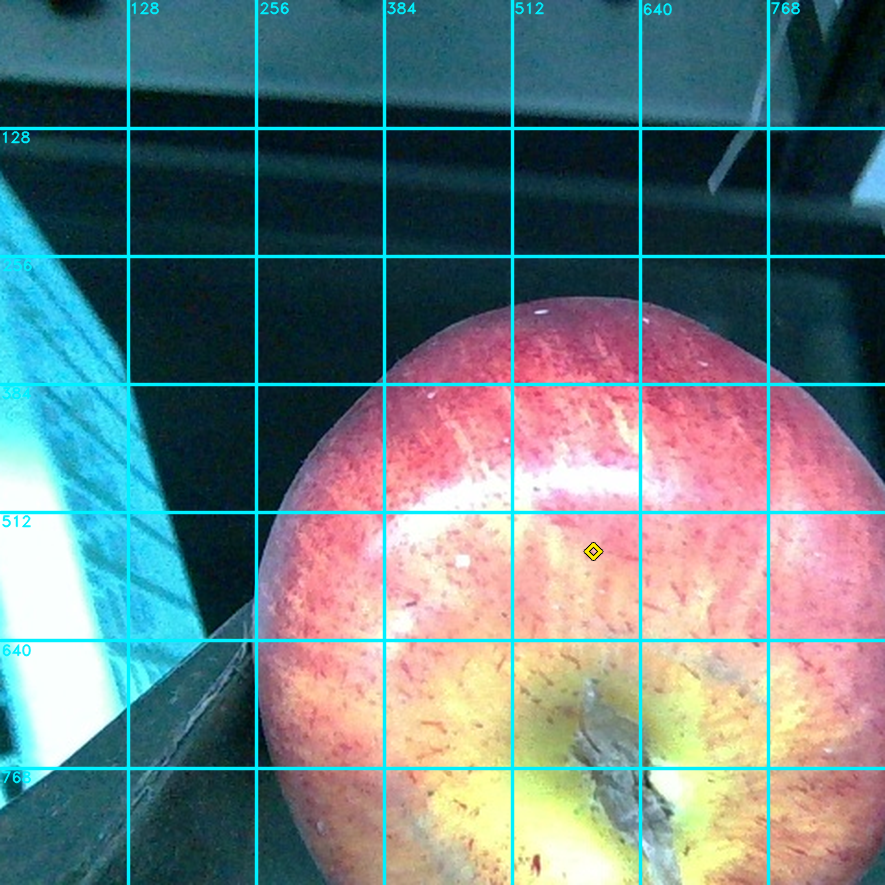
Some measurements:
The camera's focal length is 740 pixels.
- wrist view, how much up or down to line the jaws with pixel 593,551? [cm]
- Up: 3.3 cm
